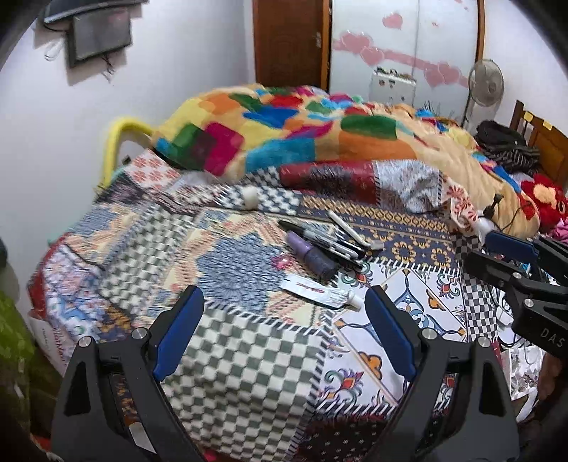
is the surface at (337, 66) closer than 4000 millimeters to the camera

yes

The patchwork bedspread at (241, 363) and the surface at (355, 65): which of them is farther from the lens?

surface at (355, 65)

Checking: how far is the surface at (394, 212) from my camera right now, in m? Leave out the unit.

0.36

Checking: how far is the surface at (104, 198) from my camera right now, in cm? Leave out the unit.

44

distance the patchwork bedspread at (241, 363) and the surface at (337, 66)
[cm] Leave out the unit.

213

